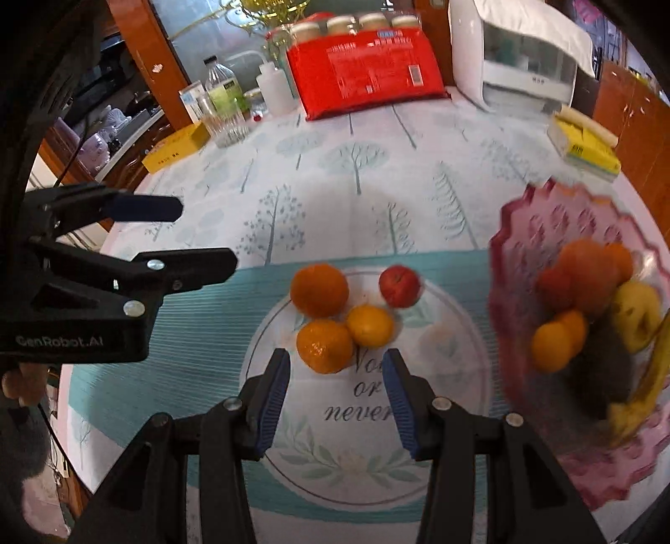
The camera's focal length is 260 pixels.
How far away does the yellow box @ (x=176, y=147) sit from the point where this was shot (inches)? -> Approximately 17.7 in.
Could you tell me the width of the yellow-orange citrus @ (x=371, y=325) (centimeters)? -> Approximately 3.7 cm.
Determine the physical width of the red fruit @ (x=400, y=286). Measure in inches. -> Approximately 1.3 in.
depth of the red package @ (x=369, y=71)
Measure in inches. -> Approximately 13.0 in.
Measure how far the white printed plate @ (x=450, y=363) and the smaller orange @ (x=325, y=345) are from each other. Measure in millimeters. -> Approximately 98 mm.
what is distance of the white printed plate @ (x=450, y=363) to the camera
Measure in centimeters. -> Approximately 17.8 cm.
